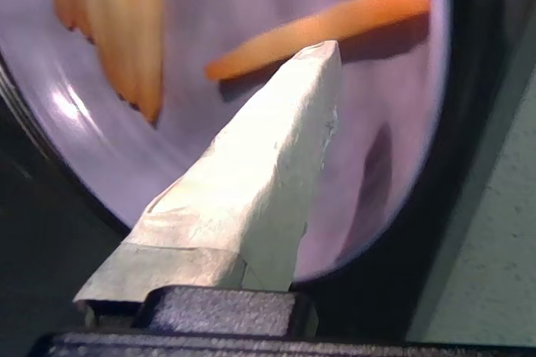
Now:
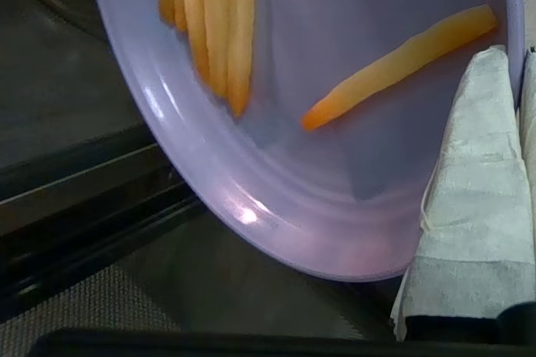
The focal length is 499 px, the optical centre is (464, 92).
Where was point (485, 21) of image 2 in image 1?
moved
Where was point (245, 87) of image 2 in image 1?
moved
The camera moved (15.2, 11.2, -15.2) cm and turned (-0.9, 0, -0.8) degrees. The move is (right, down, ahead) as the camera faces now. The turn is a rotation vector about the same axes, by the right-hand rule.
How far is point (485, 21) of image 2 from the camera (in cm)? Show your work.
In image 1: it moved, so can't triangulate
Depth ~ 14.6 cm
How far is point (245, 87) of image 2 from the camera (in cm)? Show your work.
In image 1: it moved, so can't triangulate
Depth ~ 20.2 cm
